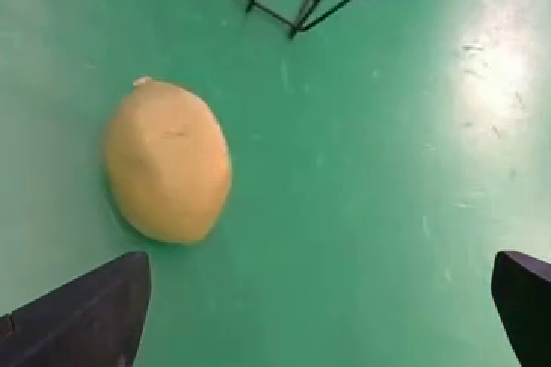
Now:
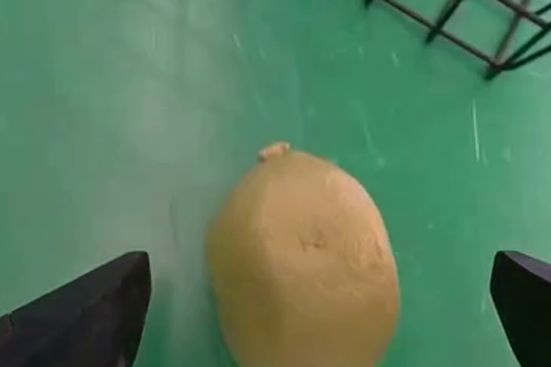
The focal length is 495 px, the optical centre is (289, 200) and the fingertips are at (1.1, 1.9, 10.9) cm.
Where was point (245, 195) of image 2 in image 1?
[126, 109]
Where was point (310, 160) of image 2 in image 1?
[167, 86]
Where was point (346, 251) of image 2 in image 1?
[195, 137]
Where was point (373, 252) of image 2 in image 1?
[212, 138]
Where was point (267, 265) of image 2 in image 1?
[145, 148]
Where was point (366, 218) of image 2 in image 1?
[207, 119]
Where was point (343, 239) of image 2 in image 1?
[192, 130]
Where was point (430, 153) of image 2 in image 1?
[253, 88]
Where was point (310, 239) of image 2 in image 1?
[171, 131]
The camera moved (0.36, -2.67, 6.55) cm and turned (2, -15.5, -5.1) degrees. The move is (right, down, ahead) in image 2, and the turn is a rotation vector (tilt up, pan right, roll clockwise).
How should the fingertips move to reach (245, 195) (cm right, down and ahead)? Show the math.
In image 1: (126, 109)
Lens distortion: small
Without the rotation = (126, 109) rotated by (-2, 15.5, 5.1) degrees = (273, 123)
Shift in y = 123 - 195 = -72 px
Pixels from centre = 123 - 200 = -77 px
Depth = (focal length * move down - pixels from centre * move ahead) / shift = (495 * (-2.67) - (-77) * 6.55) / (-72) = (-1321.65 - (-504.35)) / (-72) = -817.3 / (-72) = 11.4 cm
Right of the camera = (x - centre x) * depth / focal length = (245 - 289) * 11.4 / 495 = -1.0 cm
Down from the camera = (y - centre y) * depth / focal length = (195 - 200) * 11.4 / 495 = -0.1 cm
From the fingertips = (right, down, depth) - fingertips = (-1.0, -0.1, 11.4) - (1.1, 1.9, 10.9) = (-2.1, -2.0, 0.5) cm
Would the fingertips close on that exact spot? maybe
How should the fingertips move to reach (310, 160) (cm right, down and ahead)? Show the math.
In image 1: (167, 86)
Lens distortion: small
Without the rotation = (167, 86) rotated by (-2, 15.5, 5.1) degrees = (313, 103)
Shift in y = 103 - 160 = -57 px
Pixels from centre = 103 - 200 = -97 px
Depth = (focal length * move down - pixels from centre * move ahead) / shift = (495 * (-2.67) - (-97) * 6.55) / (-57) = (-1321.65 - (-635.35)) / (-57) = -686.3 / (-57) = 12.0 cm
Right of the camera = (x - centre x) * depth / focal length = (310 - 289) * 12.0 / 495 = 0.5 cm
Down from the camera = (y - centre y) * depth / focal length = (160 - 200) * 12.0 / 495 = -1.0 cm
From the fingertips = (right, down, depth) - fingertips = (0.5, -1.0, 12.0) - (1.1, 1.9, 10.9) = (-0.6, -2.9, 1.1) cm
Would the fingertips close on that exact spot? no
